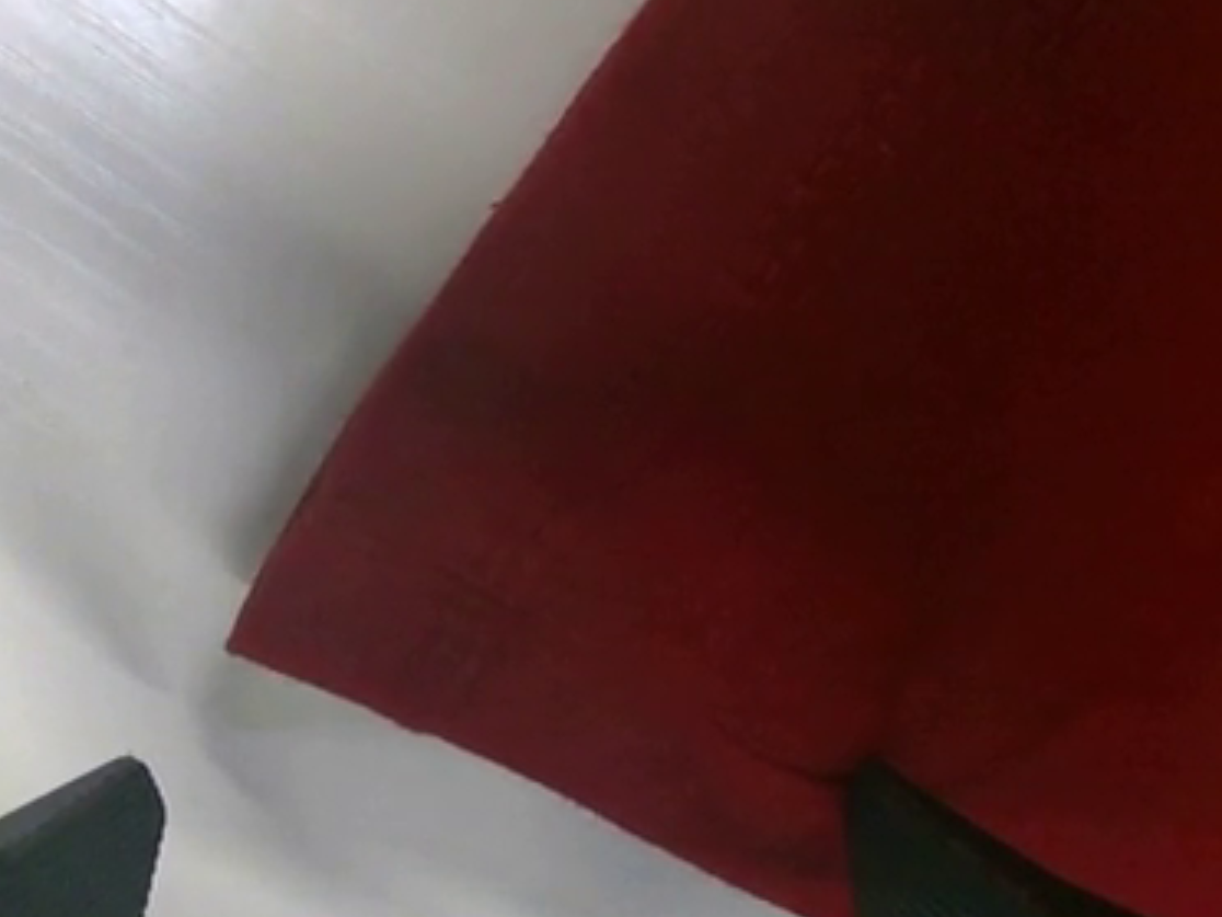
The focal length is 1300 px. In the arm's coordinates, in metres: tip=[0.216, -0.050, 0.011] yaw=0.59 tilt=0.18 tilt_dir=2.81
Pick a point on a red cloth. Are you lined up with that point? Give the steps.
Red cloth: at (1016, 359)
Going straight down, the gripper lands at: (499, 747)
Offset right in the picture: about 0.046 m
Offset up in the picture: about 0.057 m
Picture right, in the arm's axes = (cos(yaw), sin(yaw)) = (cos(0.59), sin(0.59)) = (0.831, 0.556)
Picture up, in the arm's axes = (-sin(yaw), cos(yaw)) = (-0.556, 0.831)
Move = offset right * picture right + offset up * picture up = 0.046 * (0.831, 0.556) + 0.057 * (-0.556, 0.831) = (0.007, 0.073) m
Goal = tip + move = (0.216, -0.050) + (0.007, 0.073) = (0.223, 0.023) m
Length of the move = sqrt(0.007^2 + 0.073^2) = 0.073 m
Lined up (within 0.02 m)? 0.073 >= 0.02, so no
